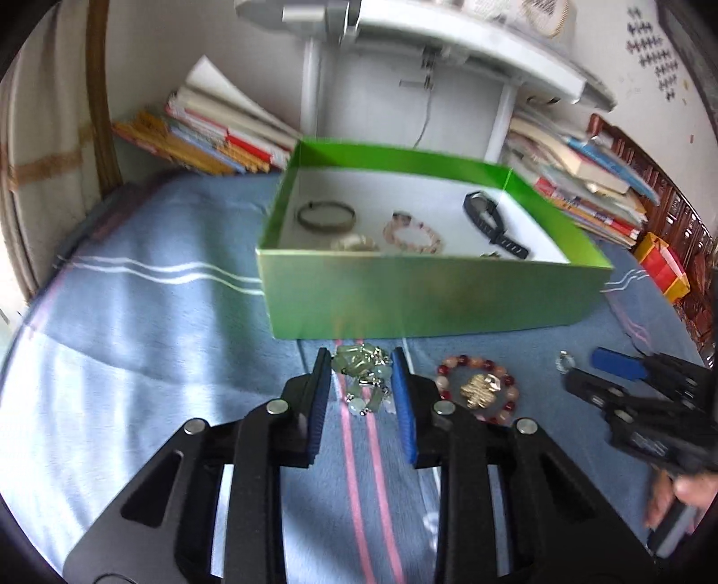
The camera sees the point at column 369, row 474 at a depth of 4.7 inches.
The camera sees the point at column 487, row 364 at a depth of 6.7 inches.
The camera sees the point at column 408, row 183 at a depth of 12.1 inches.
The camera sees the point at column 226, row 192 at a depth of 12.2 inches.
The camera sees the point at column 362, row 461 at a depth of 4.9 inches.
The camera sees the point at column 438, row 78 at a depth of 15.3 inches.
